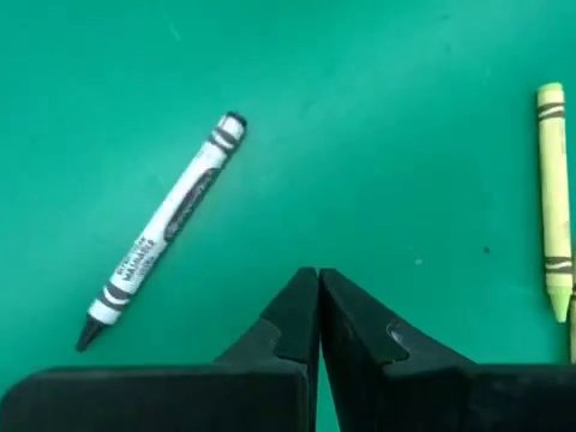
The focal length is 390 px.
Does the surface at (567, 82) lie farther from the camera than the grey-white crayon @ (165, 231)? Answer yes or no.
yes
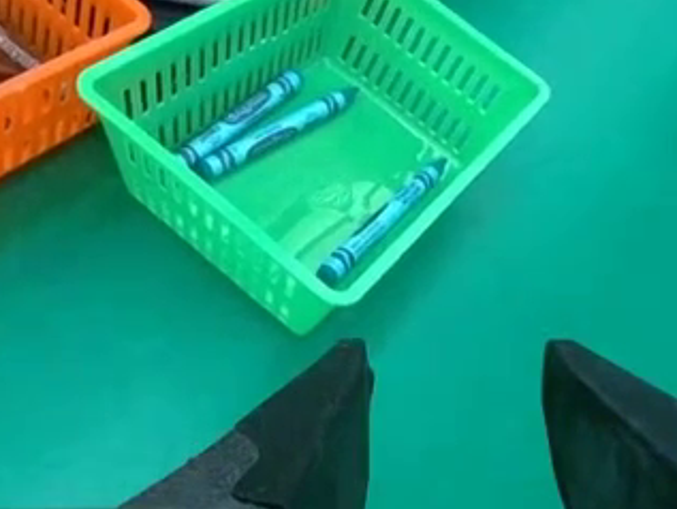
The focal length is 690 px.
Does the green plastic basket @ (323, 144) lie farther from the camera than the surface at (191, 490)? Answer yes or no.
yes
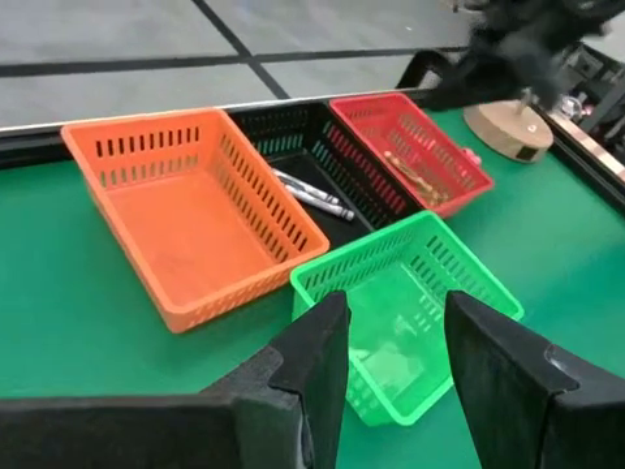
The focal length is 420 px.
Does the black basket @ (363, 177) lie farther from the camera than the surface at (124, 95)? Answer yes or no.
no
